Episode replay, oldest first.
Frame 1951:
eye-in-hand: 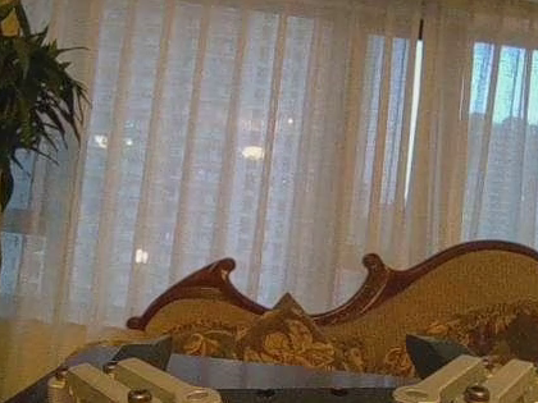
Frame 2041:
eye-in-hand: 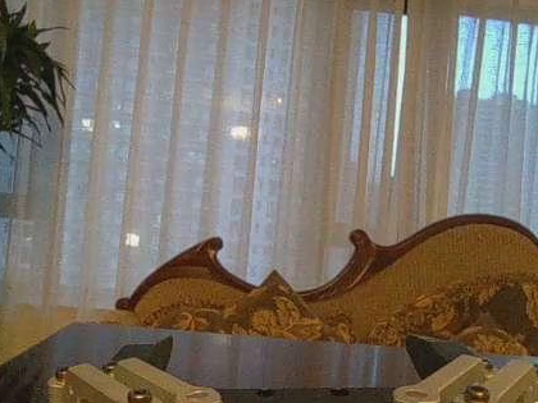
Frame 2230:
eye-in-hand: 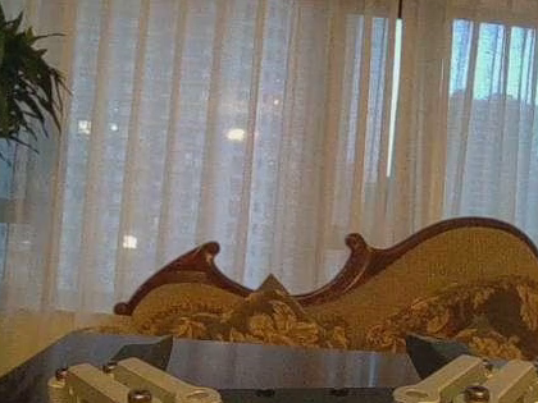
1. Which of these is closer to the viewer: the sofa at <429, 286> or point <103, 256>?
The sofa at <429, 286>.
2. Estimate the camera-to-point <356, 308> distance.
184 centimeters.
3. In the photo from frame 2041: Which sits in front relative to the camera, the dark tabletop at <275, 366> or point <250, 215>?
The dark tabletop at <275, 366>, it seems.
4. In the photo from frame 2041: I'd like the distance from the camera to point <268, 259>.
That's 250 centimeters.
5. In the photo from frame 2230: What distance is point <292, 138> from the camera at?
About 254 centimeters from the camera.
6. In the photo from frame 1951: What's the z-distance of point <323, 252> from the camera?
Close to 250 centimeters.
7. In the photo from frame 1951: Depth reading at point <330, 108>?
Close to 255 centimeters.
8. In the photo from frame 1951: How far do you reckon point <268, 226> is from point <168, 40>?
I'd say 105 centimeters.
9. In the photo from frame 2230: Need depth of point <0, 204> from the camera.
240 centimeters.
